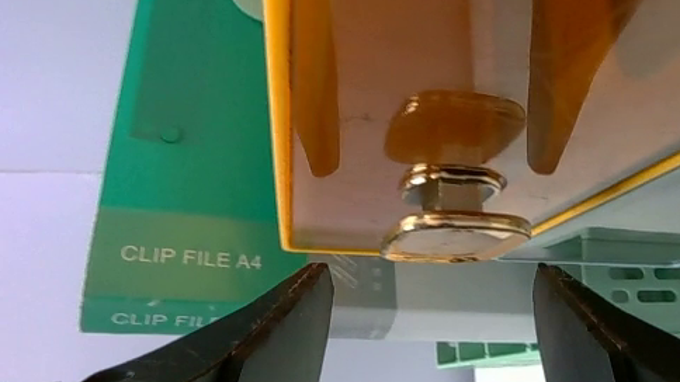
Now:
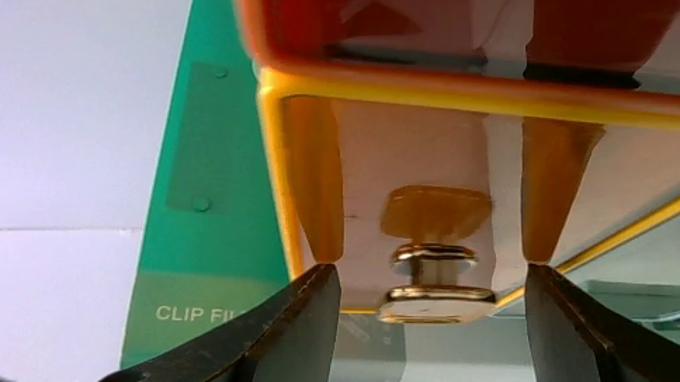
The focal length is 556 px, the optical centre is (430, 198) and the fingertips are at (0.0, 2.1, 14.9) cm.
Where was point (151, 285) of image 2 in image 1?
[114, 224]
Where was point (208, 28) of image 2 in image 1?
out of view
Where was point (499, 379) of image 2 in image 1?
[491, 329]
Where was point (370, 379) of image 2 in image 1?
[357, 327]
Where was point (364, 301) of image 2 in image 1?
[360, 240]
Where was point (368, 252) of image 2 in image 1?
[373, 176]
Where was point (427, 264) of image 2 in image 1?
[446, 188]
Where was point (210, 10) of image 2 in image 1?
out of view
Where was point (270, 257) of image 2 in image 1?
[251, 193]
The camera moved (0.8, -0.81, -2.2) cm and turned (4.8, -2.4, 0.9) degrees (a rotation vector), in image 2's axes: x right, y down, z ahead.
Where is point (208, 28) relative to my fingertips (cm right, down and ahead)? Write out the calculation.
In image 1: out of view, so can't triangulate
Depth ~ 32.5 cm
Right of the camera = (x - centre x) * depth / focal length = (208 - 430) * 32.5 / 556 = -13.0 cm
Down from the camera = (y - centre y) * depth / focal length = (28 - 198) * 32.5 / 556 = -9.9 cm
From the fingertips = (right, down, depth) - fingertips = (-13.0, -9.9, 32.5) - (0.0, 2.1, 14.9) = (-13.0, -12.0, 17.6) cm
Between the fingers? no
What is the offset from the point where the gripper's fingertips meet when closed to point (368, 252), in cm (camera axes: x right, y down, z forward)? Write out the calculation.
In image 1: (373, 176)
Lens distortion: small
With the camera's turn undone = (373, 176) rotated by (-4.8, 2.4, -0.9) degrees = (396, 223)
Parallax in y = 223 - 252 = -29 px
Pixels from centre = 223 - 198 = 25 px
Depth = (focal length * move down - pixels from centre * move ahead) / parallax = (556 * (-0.81) - 25 * (-2.2)) / (-29) = (-450.36 - (-55)) / (-29) = -395.36 / (-29) = 13.6 cm
Right of the camera = (x - centre x) * depth / focal length = (368 - 430) * 13.6 / 556 = -1.5 cm
Down from the camera = (y - centre y) * depth / focal length = (252 - 198) * 13.6 / 556 = 1.3 cm
From the fingertips = (right, down, depth) - fingertips = (-1.5, 1.3, 13.6) - (0.0, 2.1, 14.9) = (-1.5, -0.8, -1.3) cm
Between the fingers? maybe
